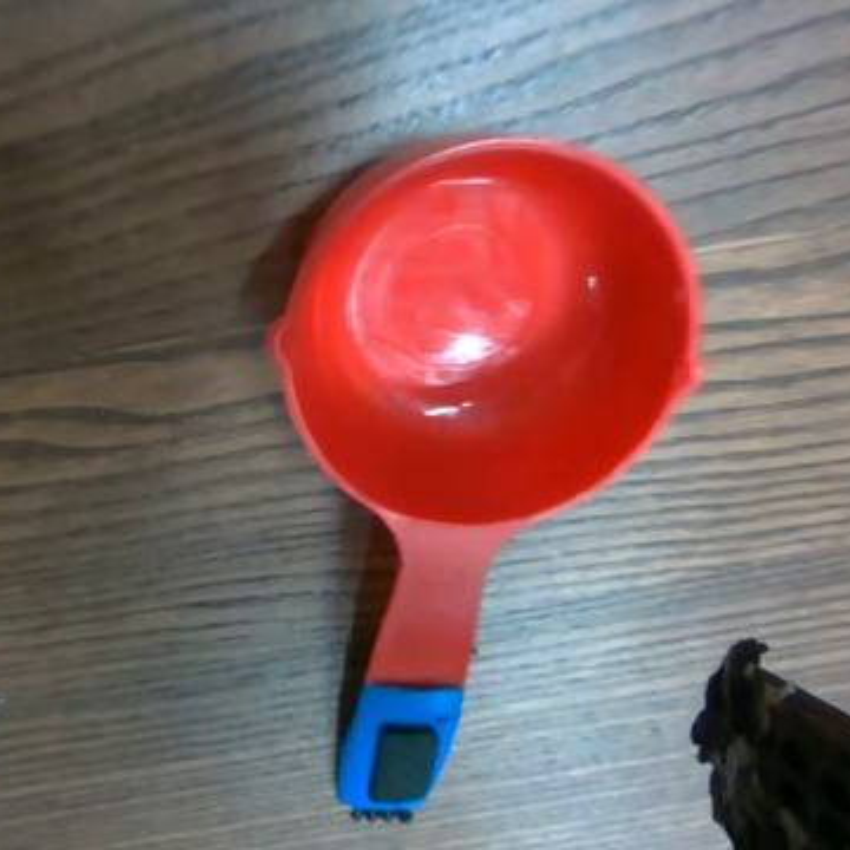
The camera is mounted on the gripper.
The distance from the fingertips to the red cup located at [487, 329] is 7 centimeters.
